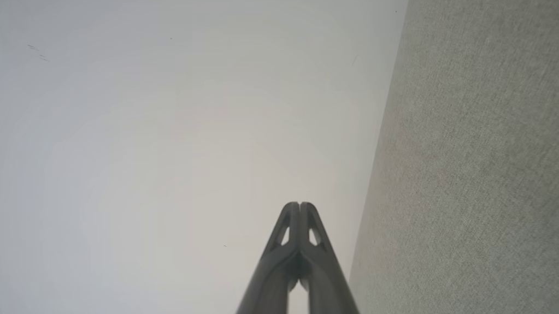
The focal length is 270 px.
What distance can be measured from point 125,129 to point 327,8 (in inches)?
17.42

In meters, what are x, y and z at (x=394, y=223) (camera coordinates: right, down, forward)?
(0.133, 0.077, 0.304)

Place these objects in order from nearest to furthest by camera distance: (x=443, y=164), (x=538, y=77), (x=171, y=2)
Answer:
(x=538, y=77)
(x=443, y=164)
(x=171, y=2)

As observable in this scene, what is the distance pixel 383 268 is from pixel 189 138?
0.419 meters

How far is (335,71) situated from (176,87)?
0.982 feet

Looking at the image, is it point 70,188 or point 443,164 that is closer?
point 443,164

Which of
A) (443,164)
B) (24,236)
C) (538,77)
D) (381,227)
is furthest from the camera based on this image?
(24,236)

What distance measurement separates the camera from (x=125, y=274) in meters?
0.676

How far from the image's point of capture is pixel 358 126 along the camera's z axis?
54.1 centimetres

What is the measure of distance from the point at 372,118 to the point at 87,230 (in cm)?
67.6

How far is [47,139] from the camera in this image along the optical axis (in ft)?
1.809

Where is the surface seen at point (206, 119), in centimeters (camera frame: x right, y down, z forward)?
(-14.1, -7.2, 53.6)

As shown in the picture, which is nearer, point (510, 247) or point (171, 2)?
point (510, 247)

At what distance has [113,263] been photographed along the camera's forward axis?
662 millimetres

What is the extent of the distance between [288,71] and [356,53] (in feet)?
0.422

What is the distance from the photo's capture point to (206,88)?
1.692 feet

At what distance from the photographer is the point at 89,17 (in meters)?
0.472

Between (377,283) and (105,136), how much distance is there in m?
0.561

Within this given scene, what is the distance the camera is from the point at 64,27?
475 millimetres

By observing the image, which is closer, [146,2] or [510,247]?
[510,247]

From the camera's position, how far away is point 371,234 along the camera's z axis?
391 mm

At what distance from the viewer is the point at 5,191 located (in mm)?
582

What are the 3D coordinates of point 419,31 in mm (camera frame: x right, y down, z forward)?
(140, -126, 264)
